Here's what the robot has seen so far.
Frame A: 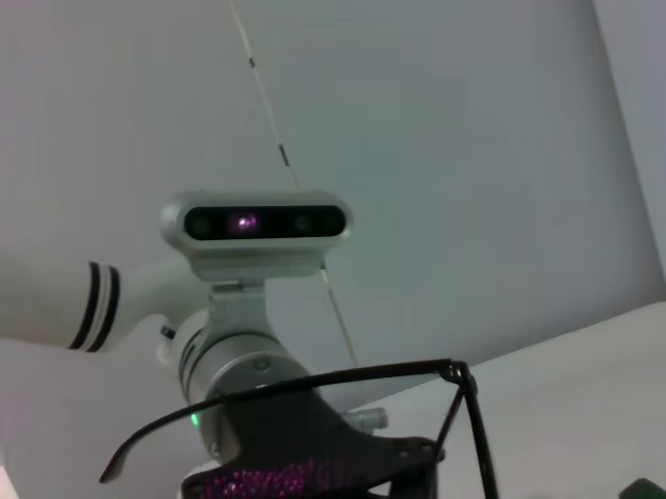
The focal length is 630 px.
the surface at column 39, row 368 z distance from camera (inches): 24.8
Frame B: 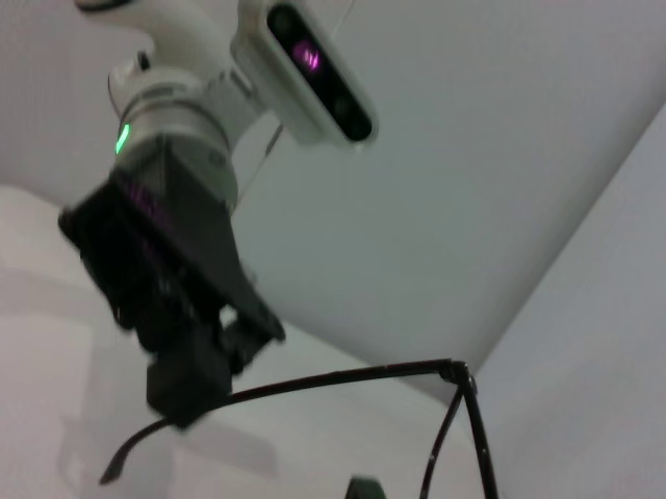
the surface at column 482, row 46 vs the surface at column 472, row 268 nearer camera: surface at column 482, row 46
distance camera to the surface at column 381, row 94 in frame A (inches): 26.3
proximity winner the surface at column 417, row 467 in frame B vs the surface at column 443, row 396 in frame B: surface at column 417, row 467 in frame B
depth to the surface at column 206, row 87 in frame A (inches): 24.8
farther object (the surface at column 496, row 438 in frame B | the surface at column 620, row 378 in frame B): surface at column 496, row 438 in frame B
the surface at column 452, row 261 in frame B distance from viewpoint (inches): 32.0
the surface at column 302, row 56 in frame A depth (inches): 25.4
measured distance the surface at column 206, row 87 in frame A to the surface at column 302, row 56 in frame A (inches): 4.0
